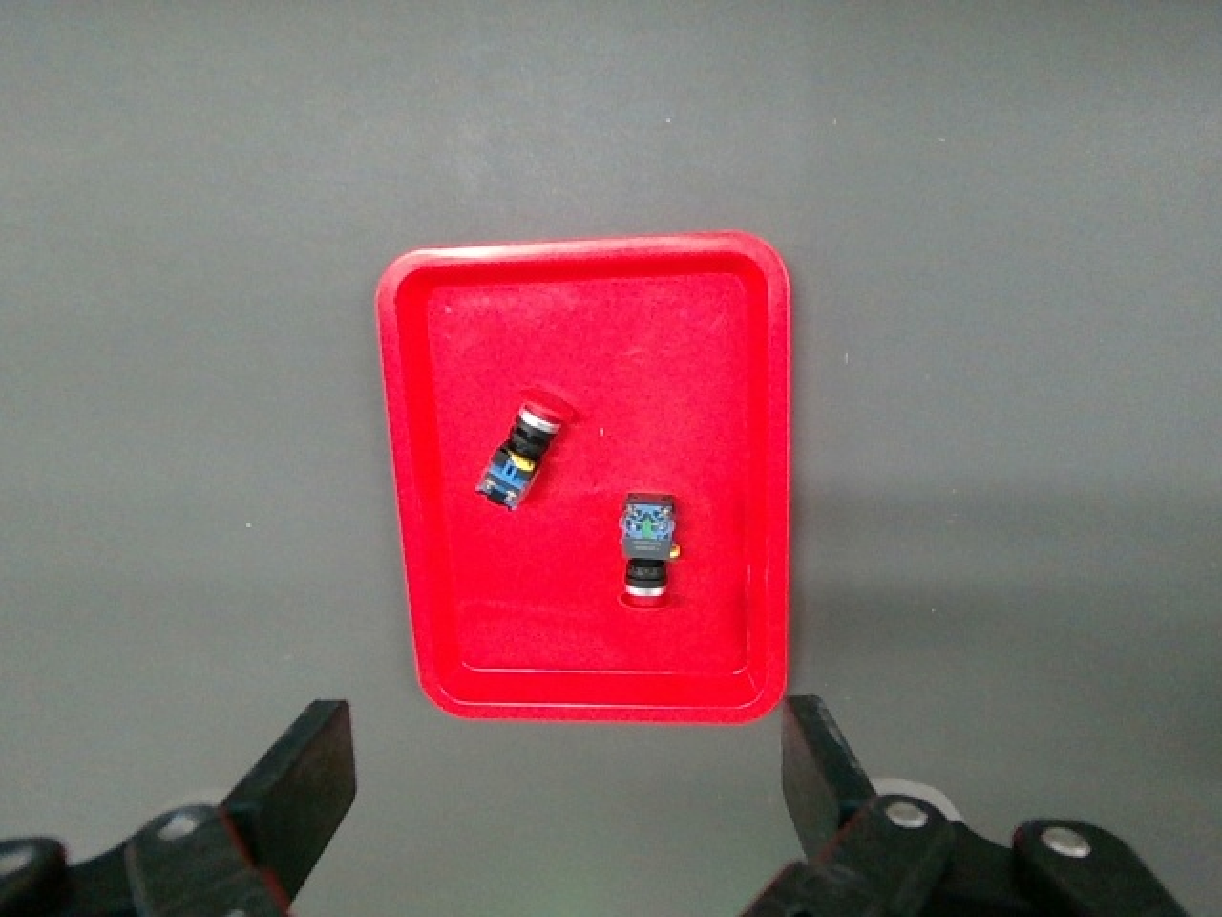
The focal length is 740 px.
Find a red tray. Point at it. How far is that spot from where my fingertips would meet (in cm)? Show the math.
Where the fingertips would meet: at (570, 746), depth ≈ 16.4 cm
Red tray: at (655, 335), depth ≈ 49.4 cm
Forward = object depth − fingertip depth = 49.4 − 16.4 = 33.0 cm
Right of the fingertips ≈ 3.6 cm
Down from the fingertips ≈ -15.0 cm
Distance = √(forward² + right² + down²) = √(33.0² + 3.6² + (-15.0)²) = 36.4 cm
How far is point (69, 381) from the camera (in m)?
0.55
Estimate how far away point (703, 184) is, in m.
0.47
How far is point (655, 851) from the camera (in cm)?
58.5
